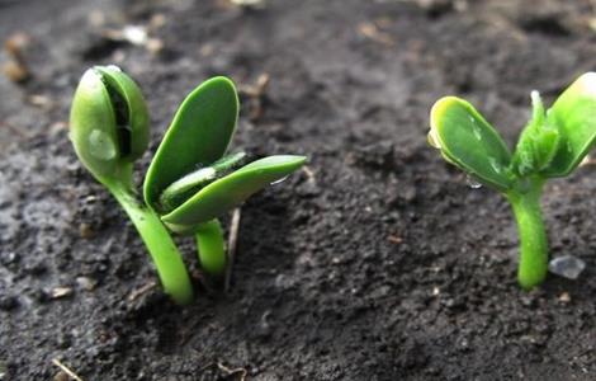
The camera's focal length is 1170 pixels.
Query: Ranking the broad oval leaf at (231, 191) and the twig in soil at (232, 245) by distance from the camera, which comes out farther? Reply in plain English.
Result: The twig in soil.
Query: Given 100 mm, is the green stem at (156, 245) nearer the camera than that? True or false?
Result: False.
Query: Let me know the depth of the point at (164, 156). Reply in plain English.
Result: It's about 210 mm away.
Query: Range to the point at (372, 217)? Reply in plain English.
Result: The camera is 251 mm from the point at (372, 217).
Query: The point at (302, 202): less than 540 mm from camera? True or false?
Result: True.
